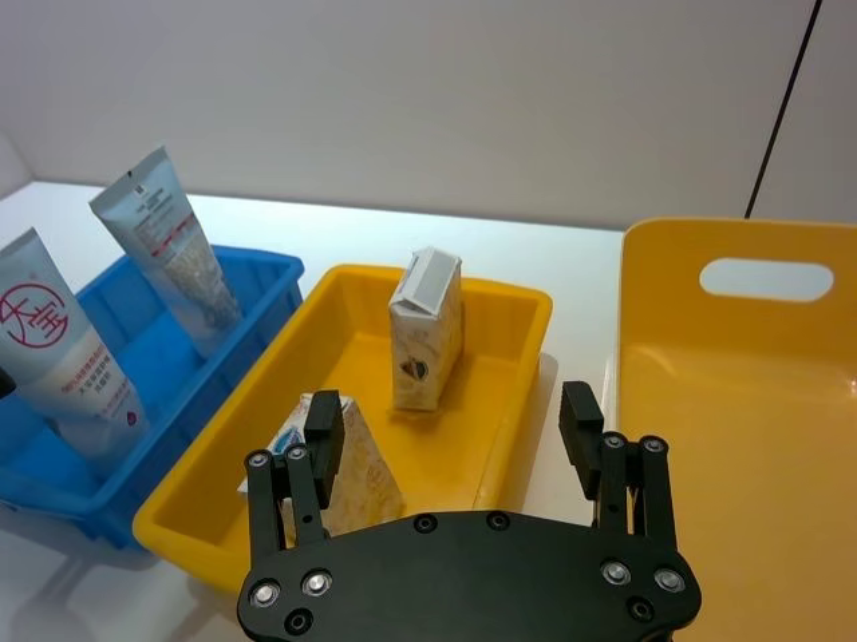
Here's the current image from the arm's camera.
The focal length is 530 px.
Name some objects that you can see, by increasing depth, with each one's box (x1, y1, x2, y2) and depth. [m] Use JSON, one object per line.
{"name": "beige drink carton", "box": [268, 393, 404, 543], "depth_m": 0.290}
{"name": "white squeeze tube", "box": [0, 229, 149, 477], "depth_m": 0.304}
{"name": "beige drink carton", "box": [388, 247, 463, 411], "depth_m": 0.320}
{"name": "white squeeze tube", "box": [90, 147, 241, 357], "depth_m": 0.357}
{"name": "yellow plastic bin", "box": [134, 266, 552, 594], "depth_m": 0.360}
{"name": "yellow plastic bin", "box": [619, 221, 857, 642], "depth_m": 0.376}
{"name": "blue plastic bin", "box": [0, 247, 304, 547], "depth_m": 0.439}

